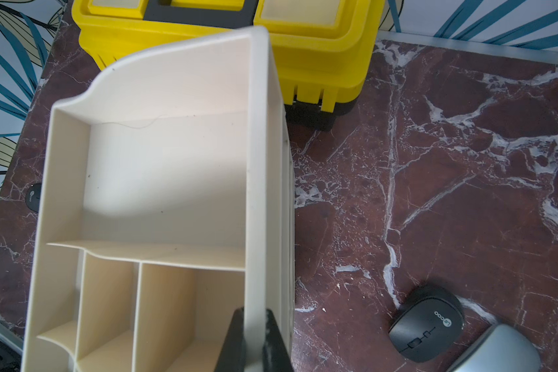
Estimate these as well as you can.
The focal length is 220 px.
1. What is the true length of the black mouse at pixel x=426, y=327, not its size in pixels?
about 0.099m
